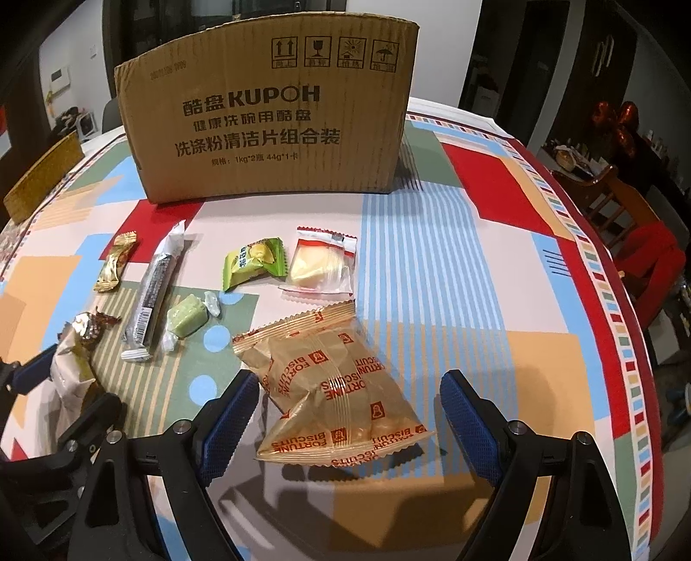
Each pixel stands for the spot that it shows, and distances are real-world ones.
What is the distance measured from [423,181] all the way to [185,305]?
9.37 inches

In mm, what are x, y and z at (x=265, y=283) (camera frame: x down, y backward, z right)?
(-9, -161, -52)

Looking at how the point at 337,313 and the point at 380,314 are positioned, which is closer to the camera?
the point at 337,313

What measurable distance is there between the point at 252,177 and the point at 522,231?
0.25 m

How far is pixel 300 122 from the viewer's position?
158 mm

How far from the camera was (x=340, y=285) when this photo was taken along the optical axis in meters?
0.16

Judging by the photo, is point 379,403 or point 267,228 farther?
point 267,228

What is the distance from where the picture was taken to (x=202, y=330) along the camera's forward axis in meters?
0.14

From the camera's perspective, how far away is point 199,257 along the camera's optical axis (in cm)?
17.1

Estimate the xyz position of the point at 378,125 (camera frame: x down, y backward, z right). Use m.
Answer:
(-0.124, -0.163, 0.021)

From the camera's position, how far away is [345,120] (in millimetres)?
159

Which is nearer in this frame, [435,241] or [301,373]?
[301,373]

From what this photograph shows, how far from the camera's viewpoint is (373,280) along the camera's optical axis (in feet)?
0.55

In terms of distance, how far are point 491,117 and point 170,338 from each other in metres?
3.72

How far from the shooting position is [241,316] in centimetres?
14.7

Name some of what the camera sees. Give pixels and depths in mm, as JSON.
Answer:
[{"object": "pale green sweet", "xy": [188, 322], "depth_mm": 134}, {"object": "patterned tablecloth", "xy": [432, 259], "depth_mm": 183}, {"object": "green packet", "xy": [255, 263], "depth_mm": 153}, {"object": "brown KUPOH cardboard box", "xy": [268, 117], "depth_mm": 151}]

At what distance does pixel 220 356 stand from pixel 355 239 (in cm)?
12.0

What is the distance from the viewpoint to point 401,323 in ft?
0.50
